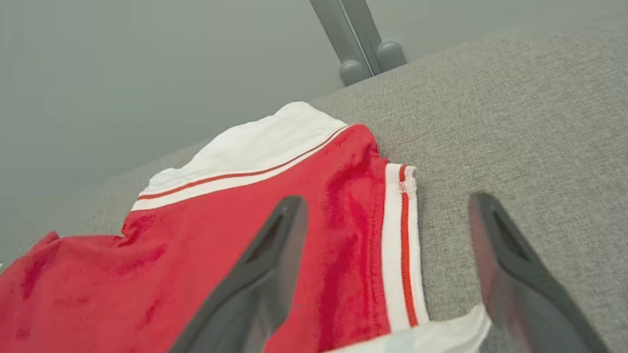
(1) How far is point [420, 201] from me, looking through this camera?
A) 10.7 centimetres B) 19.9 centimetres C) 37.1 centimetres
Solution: B
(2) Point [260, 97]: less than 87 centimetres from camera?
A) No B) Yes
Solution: B
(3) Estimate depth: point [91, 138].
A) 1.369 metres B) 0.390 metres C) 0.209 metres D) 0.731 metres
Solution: D
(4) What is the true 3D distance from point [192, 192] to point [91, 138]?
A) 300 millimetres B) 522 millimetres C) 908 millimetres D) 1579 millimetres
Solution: B
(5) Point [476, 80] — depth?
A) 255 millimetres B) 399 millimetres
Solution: A
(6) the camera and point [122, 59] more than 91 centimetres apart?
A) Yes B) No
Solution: B
